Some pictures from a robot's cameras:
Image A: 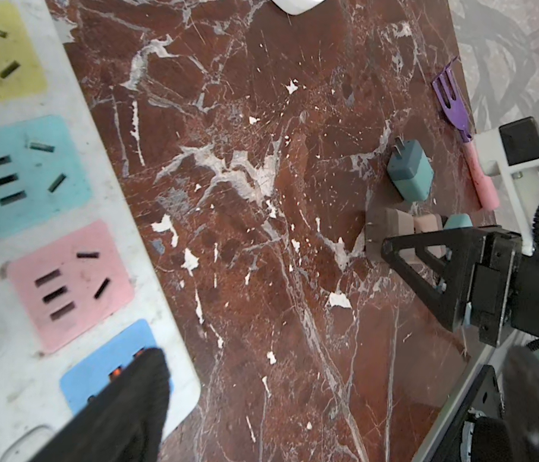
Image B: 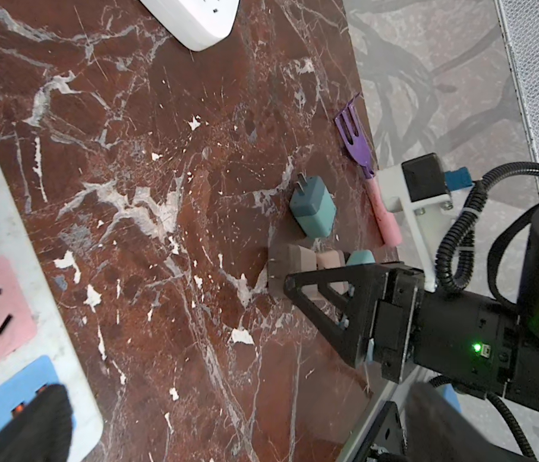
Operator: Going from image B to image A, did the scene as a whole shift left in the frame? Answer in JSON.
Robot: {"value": "no"}
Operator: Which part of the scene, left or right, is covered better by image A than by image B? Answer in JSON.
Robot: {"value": "left"}
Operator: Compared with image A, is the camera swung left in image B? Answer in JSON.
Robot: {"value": "no"}
